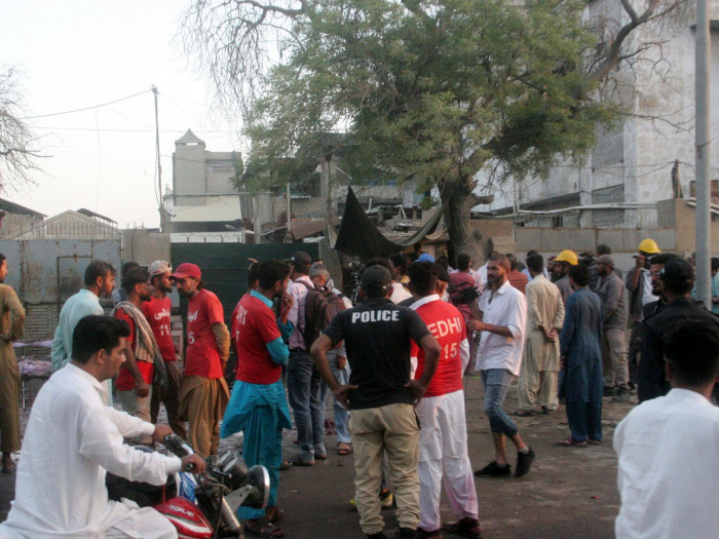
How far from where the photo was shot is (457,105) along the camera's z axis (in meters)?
14.2

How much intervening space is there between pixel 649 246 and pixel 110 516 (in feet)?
29.3

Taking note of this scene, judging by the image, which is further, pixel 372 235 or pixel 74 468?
pixel 372 235

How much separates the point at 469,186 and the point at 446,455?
9.93 metres

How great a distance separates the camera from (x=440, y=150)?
13.2 meters

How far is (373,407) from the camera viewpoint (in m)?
4.59

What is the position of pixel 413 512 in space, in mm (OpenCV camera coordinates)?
(346, 1560, 4539)

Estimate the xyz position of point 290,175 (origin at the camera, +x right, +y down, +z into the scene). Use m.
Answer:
(-1.42, -1.94, 14.58)

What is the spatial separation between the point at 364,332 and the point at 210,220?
4011 cm

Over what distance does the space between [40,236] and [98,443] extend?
40.3ft

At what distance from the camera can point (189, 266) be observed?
20.7 ft

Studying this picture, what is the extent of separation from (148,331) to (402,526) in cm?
291

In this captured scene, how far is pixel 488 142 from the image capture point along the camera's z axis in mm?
14720

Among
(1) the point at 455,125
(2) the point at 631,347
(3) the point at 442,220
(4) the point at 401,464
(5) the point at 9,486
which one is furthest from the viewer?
(3) the point at 442,220

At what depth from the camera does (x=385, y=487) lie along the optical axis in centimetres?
585

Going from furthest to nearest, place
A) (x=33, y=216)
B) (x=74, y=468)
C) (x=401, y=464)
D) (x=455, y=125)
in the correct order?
1. (x=33, y=216)
2. (x=455, y=125)
3. (x=401, y=464)
4. (x=74, y=468)

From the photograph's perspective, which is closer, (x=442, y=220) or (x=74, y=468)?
(x=74, y=468)

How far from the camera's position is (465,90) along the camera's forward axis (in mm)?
13891

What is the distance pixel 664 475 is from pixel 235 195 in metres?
40.6

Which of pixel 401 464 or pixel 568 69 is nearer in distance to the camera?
pixel 401 464

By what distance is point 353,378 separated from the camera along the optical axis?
15.3ft

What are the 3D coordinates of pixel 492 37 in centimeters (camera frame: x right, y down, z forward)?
(254, -444, 1353)

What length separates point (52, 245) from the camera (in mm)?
11951
